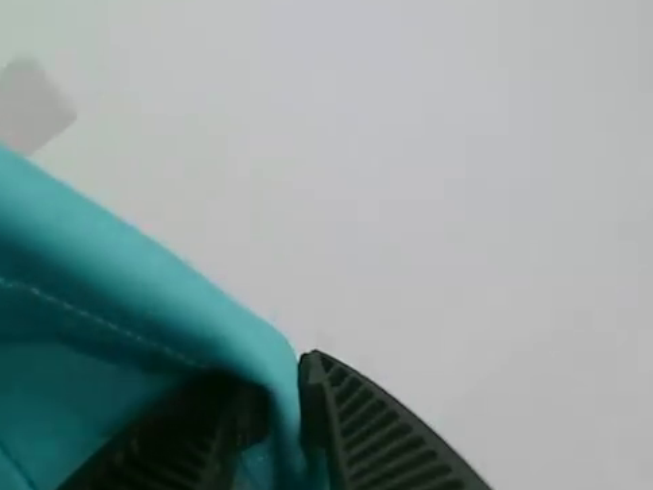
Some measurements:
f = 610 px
| pixel (526, 320) distance to camera | 0.587 m. |
| pixel (254, 43)–pixel (505, 209) distance | 0.285 m. |
| distance between pixel (526, 320) and pixel (387, 88) | 0.260 m. |
